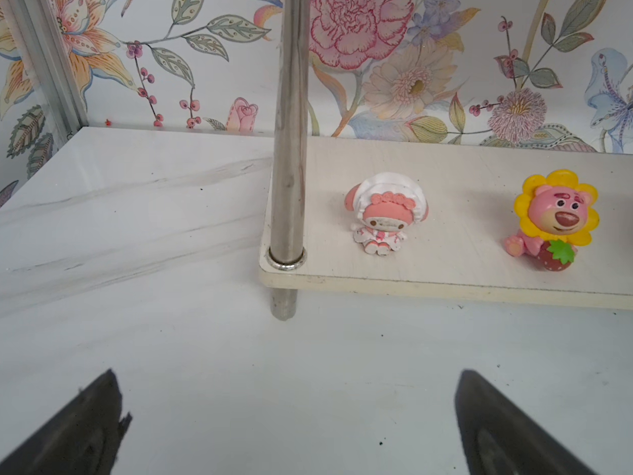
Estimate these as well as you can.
Q: To wedge a folded napkin into the gap between the yellow-flower figurine at pixel (555,218) and the white-hooded figurine at pixel (385,218), which side of the yellow-flower figurine at pixel (555,218) should it go against, from the camera's view: left or right? Answer in JSON.
A: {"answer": "left"}
Q: Counting the white-hooded figurine at pixel (385,218) and the yellow-flower figurine at pixel (555,218), how many lie further right in the image than the yellow-flower figurine at pixel (555,218): one or none? Answer in JSON.
A: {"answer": "none"}
